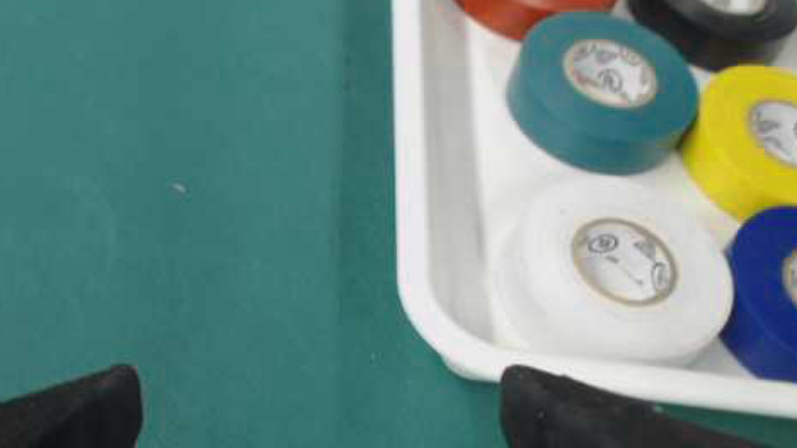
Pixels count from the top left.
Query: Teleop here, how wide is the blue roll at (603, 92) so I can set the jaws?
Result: Roughly 2.6 inches.
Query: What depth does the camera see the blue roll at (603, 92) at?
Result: Roughly 17.2 inches.
